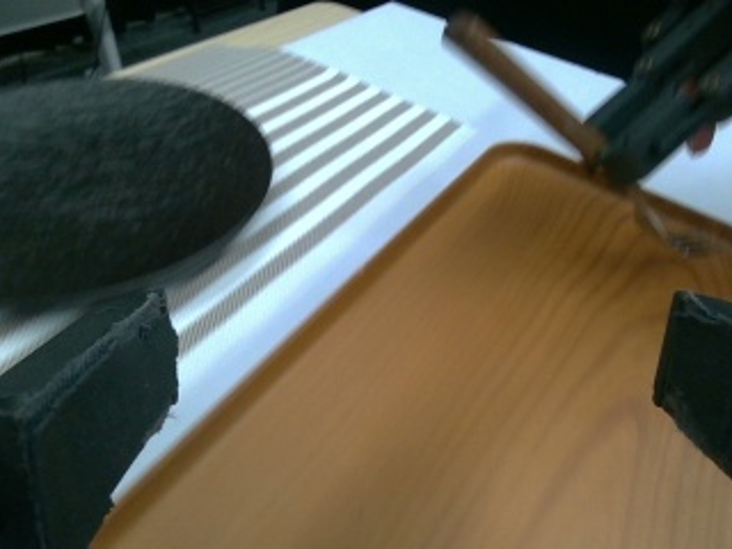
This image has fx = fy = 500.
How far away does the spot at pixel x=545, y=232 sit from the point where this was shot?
About 30.6cm from the camera.

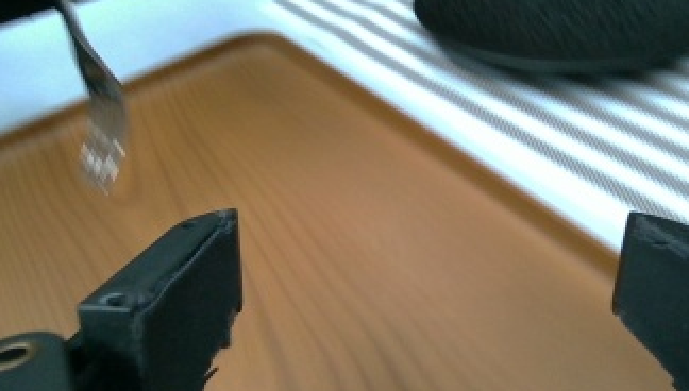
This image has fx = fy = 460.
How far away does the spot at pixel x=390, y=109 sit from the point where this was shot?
About 26.2cm from the camera.

